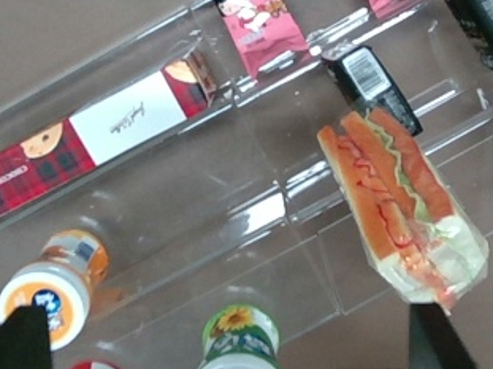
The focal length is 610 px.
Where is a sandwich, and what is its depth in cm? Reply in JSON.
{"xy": [422, 244], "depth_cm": 30.3}
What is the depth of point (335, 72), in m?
0.411
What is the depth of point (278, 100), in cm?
54.2
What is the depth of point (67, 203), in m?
0.551
